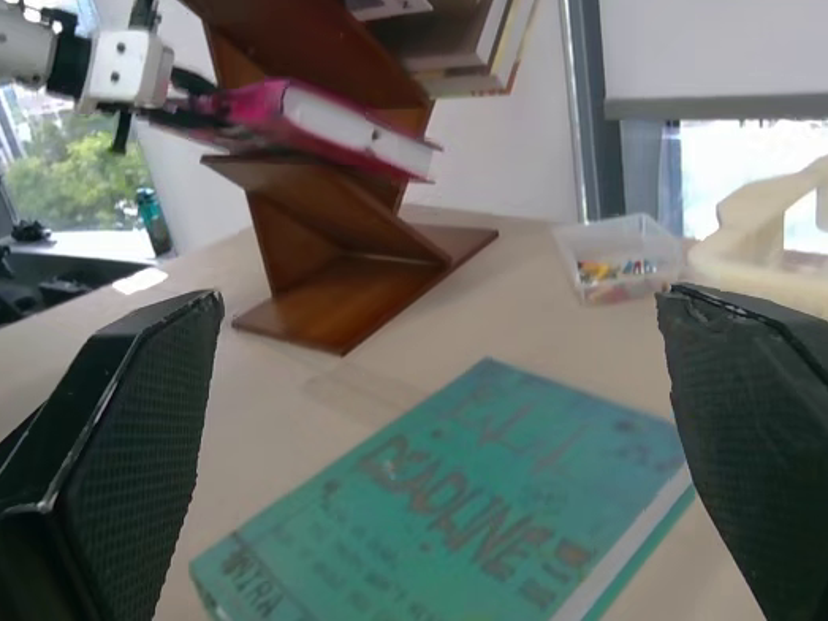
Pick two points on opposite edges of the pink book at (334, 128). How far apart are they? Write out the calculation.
Real size ~ 18.3 cm
Opposite edges: (227, 93), (431, 161)
Size in the image = sqrt((431 - 227)**2 + (161 - 93)**2) = 215 px
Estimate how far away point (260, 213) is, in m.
0.66
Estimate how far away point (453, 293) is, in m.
0.61
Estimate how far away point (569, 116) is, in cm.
86.9
